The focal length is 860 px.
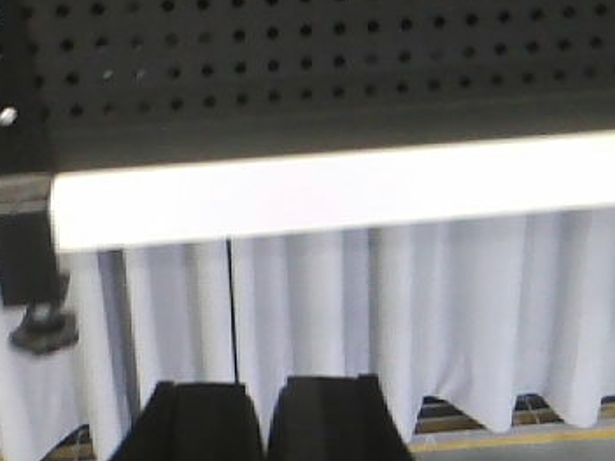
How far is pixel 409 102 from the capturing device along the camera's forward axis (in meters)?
0.422

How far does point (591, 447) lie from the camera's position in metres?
1.440

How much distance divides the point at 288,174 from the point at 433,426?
1.100 m

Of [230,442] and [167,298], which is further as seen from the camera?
[167,298]

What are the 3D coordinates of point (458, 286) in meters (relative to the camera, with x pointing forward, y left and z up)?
(1.349, -0.231, -0.087)

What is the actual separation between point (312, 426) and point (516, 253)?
122.4cm

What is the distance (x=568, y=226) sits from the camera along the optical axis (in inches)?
51.73

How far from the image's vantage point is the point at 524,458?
141.9cm

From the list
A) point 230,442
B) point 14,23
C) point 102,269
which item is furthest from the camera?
point 102,269

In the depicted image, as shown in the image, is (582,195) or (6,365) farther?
(6,365)

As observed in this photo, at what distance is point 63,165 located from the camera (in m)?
0.411

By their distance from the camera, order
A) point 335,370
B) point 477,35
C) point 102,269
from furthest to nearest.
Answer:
point 335,370 > point 102,269 > point 477,35

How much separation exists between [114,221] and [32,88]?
0.071 m

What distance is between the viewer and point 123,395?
4.285 feet

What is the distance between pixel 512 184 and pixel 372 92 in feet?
0.273

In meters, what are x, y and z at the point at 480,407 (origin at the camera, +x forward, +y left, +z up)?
(1.426, -0.280, -0.287)

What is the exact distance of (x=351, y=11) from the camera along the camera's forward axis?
396mm

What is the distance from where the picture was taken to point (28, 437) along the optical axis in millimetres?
1338

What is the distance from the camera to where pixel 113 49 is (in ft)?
1.272

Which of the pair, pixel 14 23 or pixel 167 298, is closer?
pixel 14 23

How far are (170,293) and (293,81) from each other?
866 millimetres

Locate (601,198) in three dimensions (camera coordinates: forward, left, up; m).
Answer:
(0.436, -0.145, 0.016)
